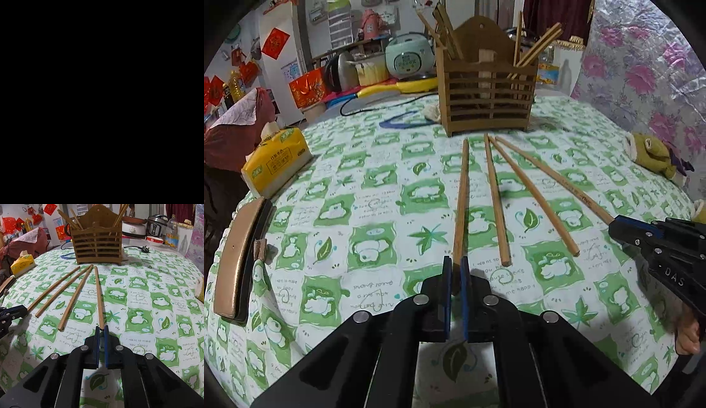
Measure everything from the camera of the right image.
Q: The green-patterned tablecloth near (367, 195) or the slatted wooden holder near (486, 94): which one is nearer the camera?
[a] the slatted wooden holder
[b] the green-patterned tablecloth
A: [b] the green-patterned tablecloth
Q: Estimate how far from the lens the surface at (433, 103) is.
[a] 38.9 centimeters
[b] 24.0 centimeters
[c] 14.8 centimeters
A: [a] 38.9 centimeters
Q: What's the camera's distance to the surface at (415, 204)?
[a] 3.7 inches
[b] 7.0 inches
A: [b] 7.0 inches
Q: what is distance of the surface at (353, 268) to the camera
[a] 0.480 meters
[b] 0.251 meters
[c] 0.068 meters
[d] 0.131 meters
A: [d] 0.131 meters
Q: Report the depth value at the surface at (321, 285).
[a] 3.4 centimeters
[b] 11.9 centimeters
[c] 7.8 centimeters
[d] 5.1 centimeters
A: [b] 11.9 centimeters
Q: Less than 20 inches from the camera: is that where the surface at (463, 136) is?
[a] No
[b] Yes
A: [b] Yes
